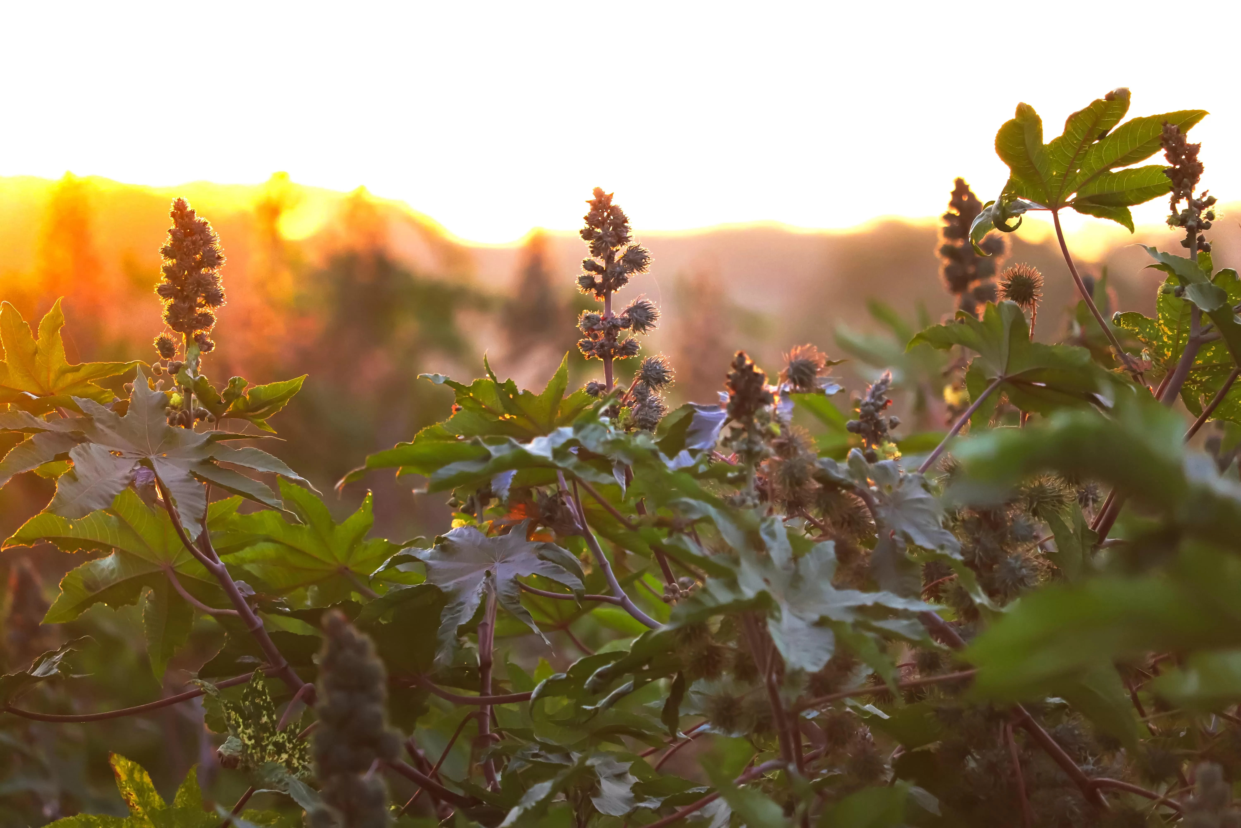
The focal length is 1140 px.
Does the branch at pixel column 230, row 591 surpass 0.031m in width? no
